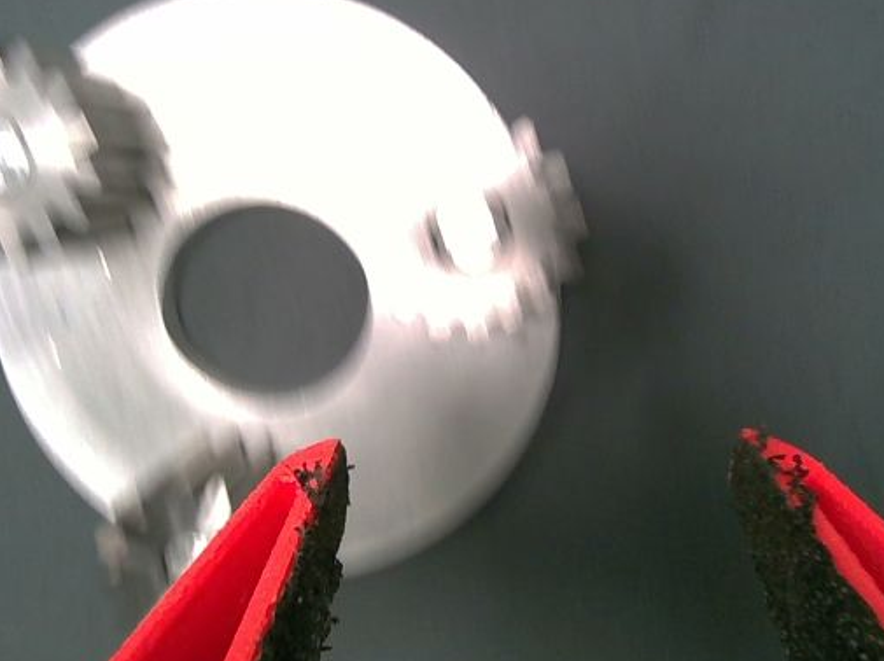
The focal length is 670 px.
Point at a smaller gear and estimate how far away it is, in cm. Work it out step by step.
Position in the image: (35, 154)
Endpoints: (38, 60), (38, 249)
Apparent span = 249 - 60 = 189 px
Physical span ≈ 3.7 cm
Depth = focal length × physical span / apparent span = 670 × 3.7 / 189 = 13.1 cm
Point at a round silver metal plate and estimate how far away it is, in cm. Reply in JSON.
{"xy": [300, 100], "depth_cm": 15.1}
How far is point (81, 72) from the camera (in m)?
0.14
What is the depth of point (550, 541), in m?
0.17
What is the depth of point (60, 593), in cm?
18.1
